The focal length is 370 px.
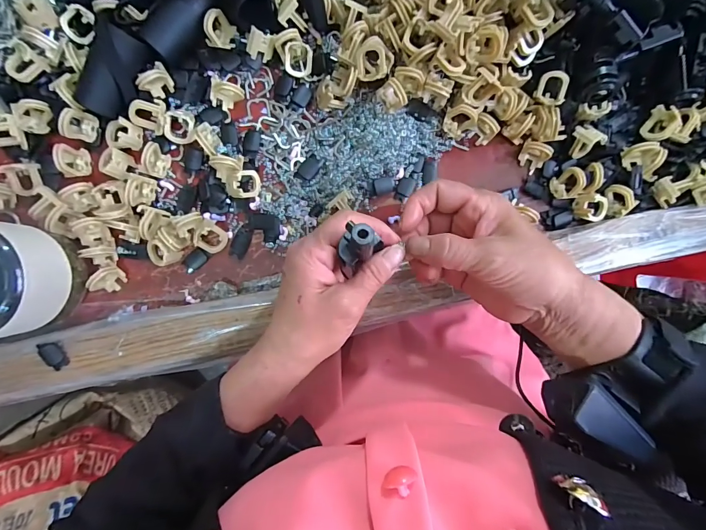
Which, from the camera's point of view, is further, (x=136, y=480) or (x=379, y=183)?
(x=379, y=183)

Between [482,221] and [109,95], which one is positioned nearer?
[482,221]

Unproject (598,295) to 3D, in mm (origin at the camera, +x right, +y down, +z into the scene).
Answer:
(143, 18, 214)

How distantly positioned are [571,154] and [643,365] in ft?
0.584

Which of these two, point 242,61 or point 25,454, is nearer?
point 242,61

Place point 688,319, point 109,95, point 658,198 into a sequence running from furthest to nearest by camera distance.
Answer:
point 688,319
point 658,198
point 109,95

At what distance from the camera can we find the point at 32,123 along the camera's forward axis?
0.916ft

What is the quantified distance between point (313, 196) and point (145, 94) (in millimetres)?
151

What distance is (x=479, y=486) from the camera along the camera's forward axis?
0.155 metres

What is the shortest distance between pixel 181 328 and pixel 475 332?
0.291m

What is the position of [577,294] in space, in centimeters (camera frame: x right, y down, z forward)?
(13.0, 1.7, 21.1)

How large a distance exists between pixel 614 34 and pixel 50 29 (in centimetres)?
41.6

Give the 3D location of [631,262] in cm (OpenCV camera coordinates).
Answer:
(23.2, -0.2, 30.4)

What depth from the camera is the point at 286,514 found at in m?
0.155

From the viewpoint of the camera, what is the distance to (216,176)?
0.294 meters

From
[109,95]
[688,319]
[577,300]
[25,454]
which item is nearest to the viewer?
[577,300]

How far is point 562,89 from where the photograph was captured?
290 millimetres

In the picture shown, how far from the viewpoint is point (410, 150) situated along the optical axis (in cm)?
30.0

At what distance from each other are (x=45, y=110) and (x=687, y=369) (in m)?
0.467

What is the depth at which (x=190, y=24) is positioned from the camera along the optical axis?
277 millimetres

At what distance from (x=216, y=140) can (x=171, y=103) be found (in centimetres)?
4.5

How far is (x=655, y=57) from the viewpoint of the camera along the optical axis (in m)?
0.300

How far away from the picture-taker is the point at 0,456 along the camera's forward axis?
24.88 inches
